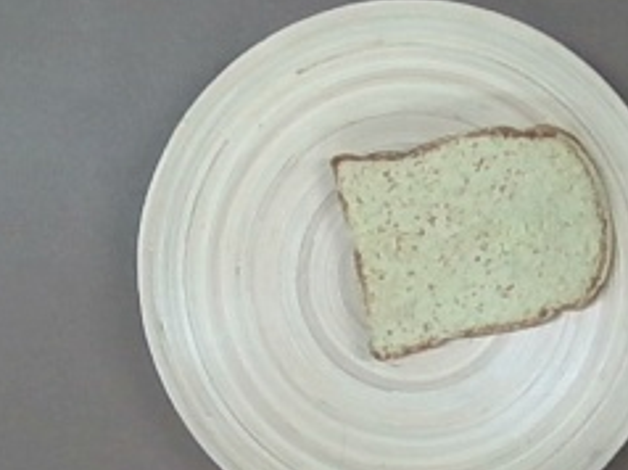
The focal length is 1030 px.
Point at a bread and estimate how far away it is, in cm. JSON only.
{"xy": [484, 233], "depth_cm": 56.7}
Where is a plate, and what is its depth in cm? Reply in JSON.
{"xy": [447, 444], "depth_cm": 60.1}
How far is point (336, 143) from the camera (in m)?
0.578
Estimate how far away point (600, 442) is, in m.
0.577
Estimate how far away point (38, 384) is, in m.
0.622
